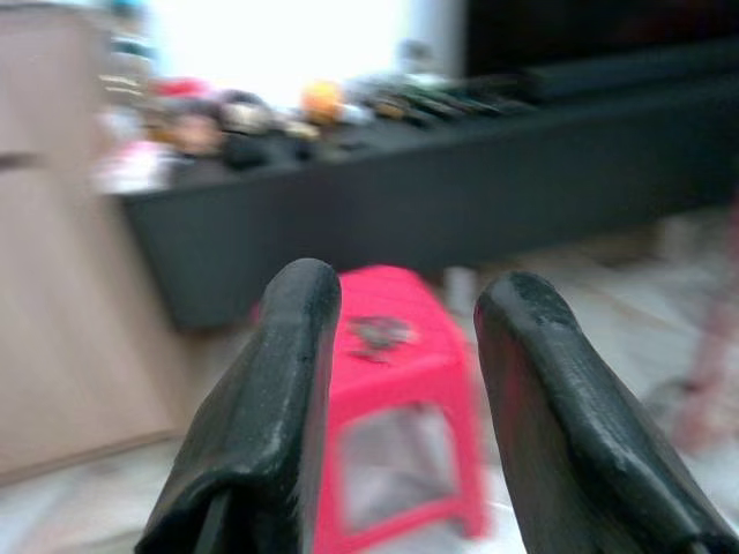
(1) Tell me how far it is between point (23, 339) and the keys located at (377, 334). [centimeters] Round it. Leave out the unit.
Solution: 64
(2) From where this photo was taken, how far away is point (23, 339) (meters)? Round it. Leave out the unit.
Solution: 0.83
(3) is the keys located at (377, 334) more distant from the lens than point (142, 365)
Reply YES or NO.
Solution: NO
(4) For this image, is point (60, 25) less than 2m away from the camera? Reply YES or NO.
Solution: YES
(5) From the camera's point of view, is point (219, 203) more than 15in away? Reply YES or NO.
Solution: YES
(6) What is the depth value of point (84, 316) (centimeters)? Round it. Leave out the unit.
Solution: 84
